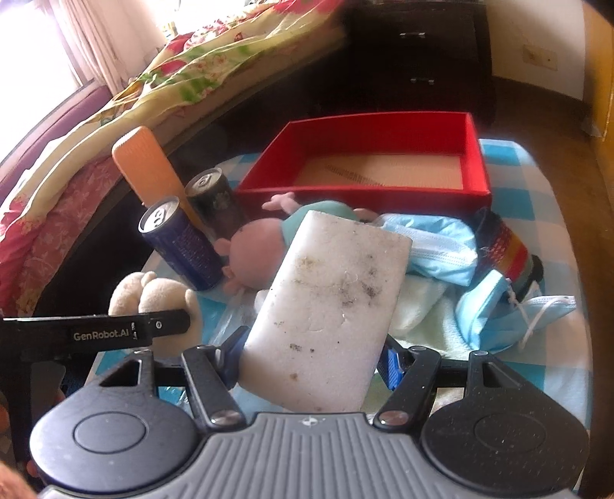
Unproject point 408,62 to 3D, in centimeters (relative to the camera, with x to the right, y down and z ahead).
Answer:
(36.8, -75.5, 81.7)

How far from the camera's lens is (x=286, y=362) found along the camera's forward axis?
4.32 inches

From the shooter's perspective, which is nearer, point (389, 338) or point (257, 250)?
point (389, 338)

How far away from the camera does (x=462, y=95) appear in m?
0.80

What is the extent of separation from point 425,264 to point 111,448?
24.3cm

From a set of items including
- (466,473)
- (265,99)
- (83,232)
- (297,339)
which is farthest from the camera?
(265,99)

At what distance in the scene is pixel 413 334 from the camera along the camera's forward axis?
8.54 inches

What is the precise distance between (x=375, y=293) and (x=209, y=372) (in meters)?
0.07

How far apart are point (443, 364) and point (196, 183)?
33.8cm

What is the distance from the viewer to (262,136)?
30.12 inches

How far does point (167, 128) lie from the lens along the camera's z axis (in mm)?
525

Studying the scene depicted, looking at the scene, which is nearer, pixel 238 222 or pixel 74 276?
pixel 238 222

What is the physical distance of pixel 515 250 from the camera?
19.9 cm

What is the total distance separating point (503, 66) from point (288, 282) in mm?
1465

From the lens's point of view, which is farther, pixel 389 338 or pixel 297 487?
pixel 389 338

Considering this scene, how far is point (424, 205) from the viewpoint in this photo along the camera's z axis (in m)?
0.25

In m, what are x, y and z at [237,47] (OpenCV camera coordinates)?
(-0.202, -0.613, 0.612)

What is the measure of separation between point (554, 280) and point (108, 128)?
73.8cm

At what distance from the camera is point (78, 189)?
40.9cm

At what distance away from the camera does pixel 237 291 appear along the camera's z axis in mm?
292

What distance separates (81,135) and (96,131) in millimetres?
172

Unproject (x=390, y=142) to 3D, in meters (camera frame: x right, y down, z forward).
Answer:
(0.122, -0.185, 0.392)

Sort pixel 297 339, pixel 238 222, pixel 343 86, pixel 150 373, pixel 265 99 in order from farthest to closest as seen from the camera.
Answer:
pixel 343 86 → pixel 265 99 → pixel 238 222 → pixel 297 339 → pixel 150 373
